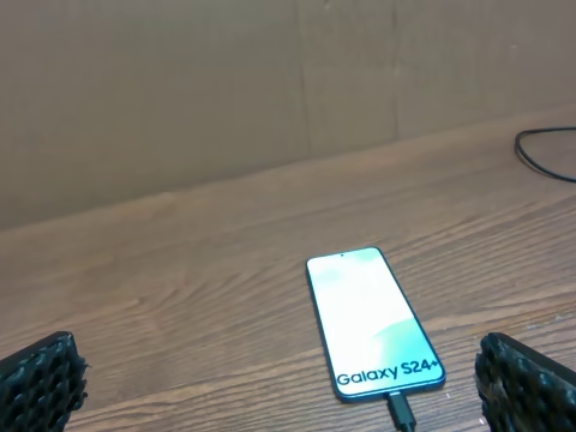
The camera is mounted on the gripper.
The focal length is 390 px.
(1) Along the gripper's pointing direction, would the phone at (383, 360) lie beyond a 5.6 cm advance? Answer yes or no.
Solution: Yes
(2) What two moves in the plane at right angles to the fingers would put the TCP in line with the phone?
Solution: Right by 8.3 cm, down by 14.3 cm
